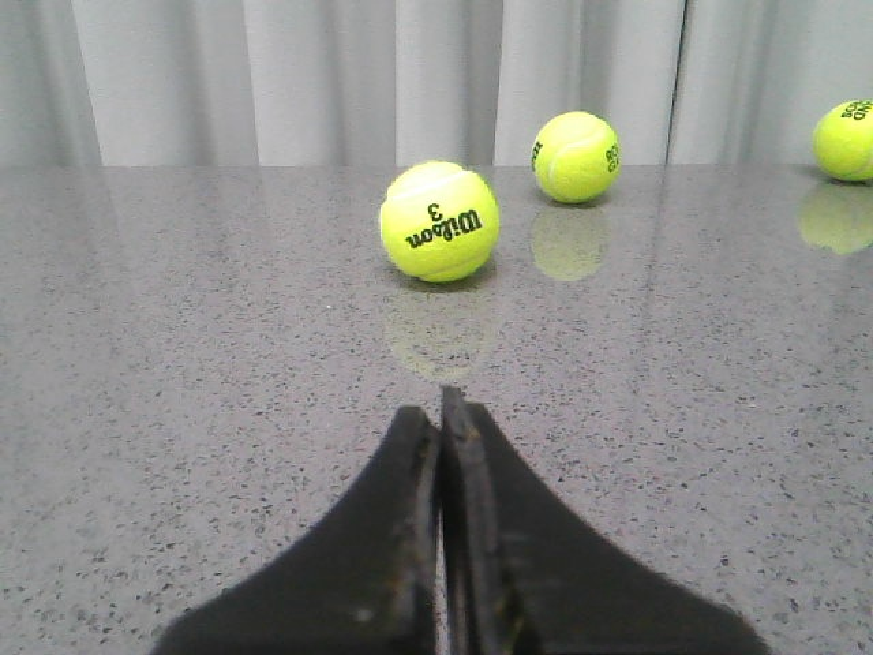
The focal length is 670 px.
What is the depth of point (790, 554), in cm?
19.9
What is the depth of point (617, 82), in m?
0.620
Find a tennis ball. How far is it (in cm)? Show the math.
Position in the image: (441, 223)
Opposite edges: (439, 161), (439, 283)
Apparent span = 283 - 161 = 122 px
Physical span ≈ 6.8 cm
Depth = focal length * physical span / apparent span = 670 * 6.8 / 122 = 37.3 cm
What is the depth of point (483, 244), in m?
0.369
